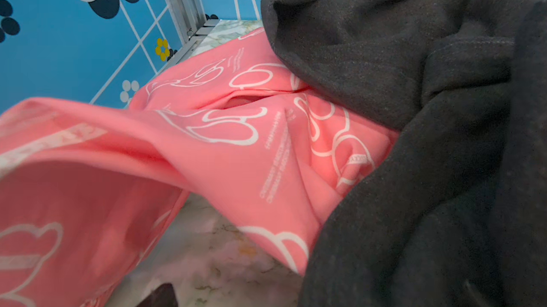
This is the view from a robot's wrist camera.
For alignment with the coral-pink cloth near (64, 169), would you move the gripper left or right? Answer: left
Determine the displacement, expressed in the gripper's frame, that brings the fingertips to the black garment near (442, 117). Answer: 6.1 centimetres to the right / 3.4 centimetres up / 6.0 centimetres forward
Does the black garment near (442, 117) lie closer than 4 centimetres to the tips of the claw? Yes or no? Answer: no
